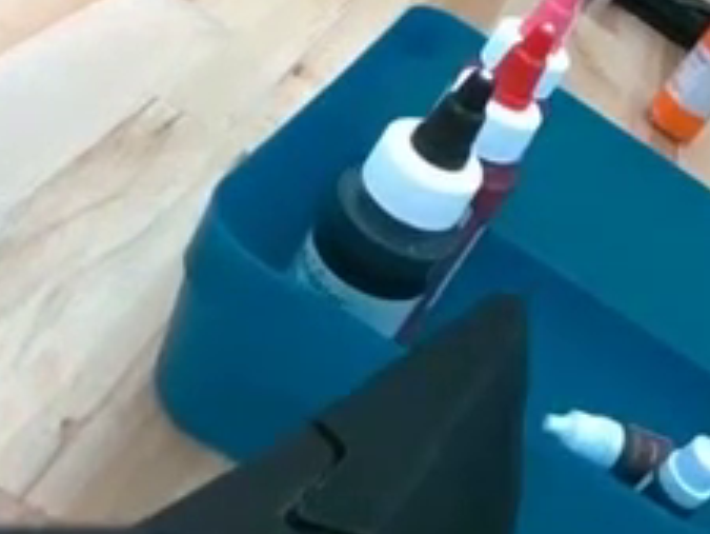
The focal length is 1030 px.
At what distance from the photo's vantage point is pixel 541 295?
0.414 meters

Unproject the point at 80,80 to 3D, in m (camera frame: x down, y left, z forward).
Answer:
(-0.066, 0.092, 0.382)

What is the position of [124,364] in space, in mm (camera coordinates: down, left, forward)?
(26, 60, 305)

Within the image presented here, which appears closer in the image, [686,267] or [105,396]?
[105,396]

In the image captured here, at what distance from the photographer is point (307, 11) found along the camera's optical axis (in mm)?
491

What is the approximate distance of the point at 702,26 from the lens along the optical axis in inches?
27.73

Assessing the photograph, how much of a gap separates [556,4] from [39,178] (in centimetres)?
16.8

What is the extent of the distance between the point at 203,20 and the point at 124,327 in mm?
177

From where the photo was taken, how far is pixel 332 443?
75 millimetres

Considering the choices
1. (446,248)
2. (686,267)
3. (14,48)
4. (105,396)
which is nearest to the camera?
(446,248)

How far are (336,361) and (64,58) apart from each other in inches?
7.35

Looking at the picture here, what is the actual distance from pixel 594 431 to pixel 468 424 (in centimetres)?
26.8

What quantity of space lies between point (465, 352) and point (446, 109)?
6.54 inches

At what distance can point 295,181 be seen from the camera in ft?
1.024

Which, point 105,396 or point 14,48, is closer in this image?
point 105,396

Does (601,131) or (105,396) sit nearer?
(105,396)

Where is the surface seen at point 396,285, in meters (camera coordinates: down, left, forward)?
(0.005, -0.011, 0.266)

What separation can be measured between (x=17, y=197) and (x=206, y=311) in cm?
9.4

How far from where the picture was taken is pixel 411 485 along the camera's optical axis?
6.9cm

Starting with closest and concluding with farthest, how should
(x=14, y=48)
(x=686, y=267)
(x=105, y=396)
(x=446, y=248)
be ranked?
(x=446, y=248) < (x=105, y=396) < (x=14, y=48) < (x=686, y=267)

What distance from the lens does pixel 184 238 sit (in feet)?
1.143

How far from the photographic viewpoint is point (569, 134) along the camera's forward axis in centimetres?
39.7

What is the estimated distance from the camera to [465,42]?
1.306 feet
